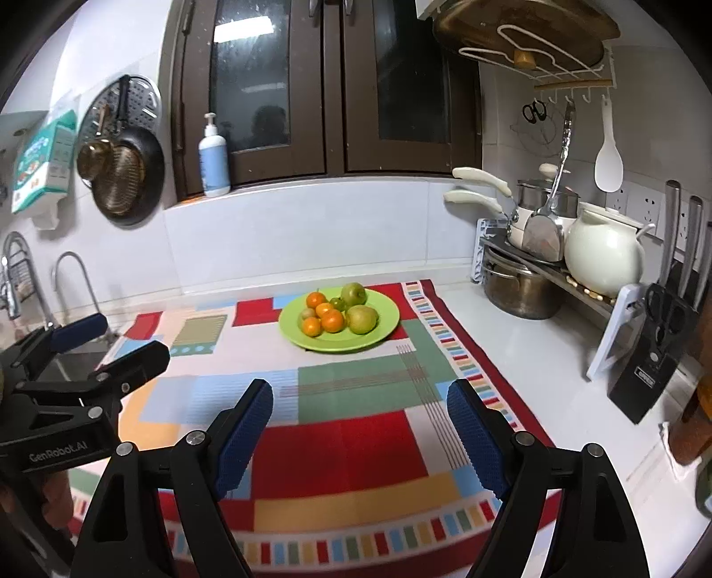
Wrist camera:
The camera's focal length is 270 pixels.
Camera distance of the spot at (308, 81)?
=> 44.6 centimeters
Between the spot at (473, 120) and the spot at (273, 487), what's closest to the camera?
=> the spot at (273, 487)
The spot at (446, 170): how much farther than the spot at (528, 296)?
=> 12.0 centimeters
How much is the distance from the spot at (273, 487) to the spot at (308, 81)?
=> 71.6 centimeters
